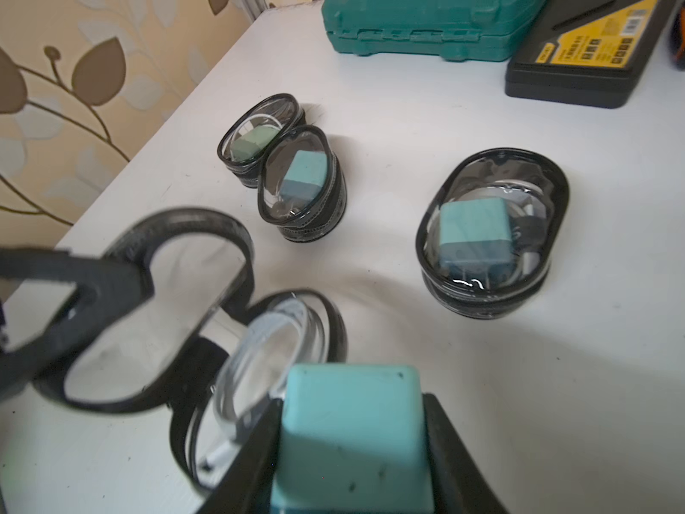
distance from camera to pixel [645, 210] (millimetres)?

approximately 176 millimetres

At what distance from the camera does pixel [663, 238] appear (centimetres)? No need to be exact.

approximately 17 centimetres

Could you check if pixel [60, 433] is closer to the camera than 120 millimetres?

no

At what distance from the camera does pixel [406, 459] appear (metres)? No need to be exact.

approximately 0.08 metres

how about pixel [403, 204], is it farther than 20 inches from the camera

no

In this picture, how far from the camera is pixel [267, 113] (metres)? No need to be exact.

approximately 0.32 metres

